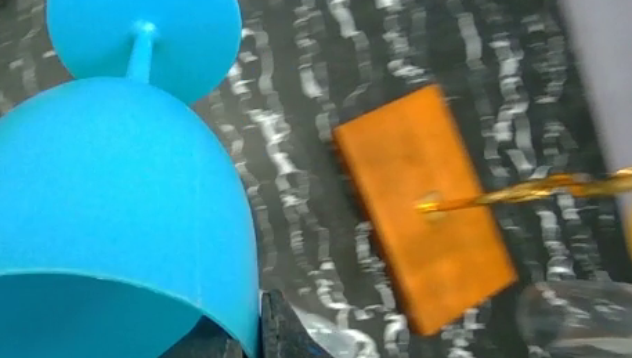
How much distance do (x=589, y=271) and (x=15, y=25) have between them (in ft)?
2.061

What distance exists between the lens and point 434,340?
1.924 ft

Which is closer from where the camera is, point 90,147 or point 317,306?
point 90,147

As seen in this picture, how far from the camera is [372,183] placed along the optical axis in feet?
1.817

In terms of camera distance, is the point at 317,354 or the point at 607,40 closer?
the point at 317,354

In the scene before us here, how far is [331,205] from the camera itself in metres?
0.556

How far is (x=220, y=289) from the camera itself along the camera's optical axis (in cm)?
10.5

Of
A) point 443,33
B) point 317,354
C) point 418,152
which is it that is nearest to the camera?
point 317,354

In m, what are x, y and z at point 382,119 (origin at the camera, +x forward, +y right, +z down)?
(0.567, 0.060, -0.054)

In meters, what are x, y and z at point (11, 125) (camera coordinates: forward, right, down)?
(0.123, -0.065, -0.012)

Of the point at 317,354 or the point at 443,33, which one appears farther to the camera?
the point at 443,33

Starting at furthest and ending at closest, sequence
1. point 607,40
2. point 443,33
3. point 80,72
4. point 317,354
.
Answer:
point 607,40 > point 443,33 > point 80,72 > point 317,354

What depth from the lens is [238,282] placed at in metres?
0.112

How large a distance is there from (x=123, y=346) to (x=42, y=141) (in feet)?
0.201

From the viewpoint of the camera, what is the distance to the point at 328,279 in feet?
1.787

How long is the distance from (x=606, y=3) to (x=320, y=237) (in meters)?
0.435

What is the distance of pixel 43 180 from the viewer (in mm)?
104

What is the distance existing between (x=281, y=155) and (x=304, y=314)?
0.472ft

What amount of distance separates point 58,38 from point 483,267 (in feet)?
1.559

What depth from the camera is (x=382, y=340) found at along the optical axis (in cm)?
56.1

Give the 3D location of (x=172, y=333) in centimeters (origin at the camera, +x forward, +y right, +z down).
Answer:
(15.3, -3.8, 4.1)

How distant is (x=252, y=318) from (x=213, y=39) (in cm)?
15.1

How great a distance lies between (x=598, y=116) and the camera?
723mm
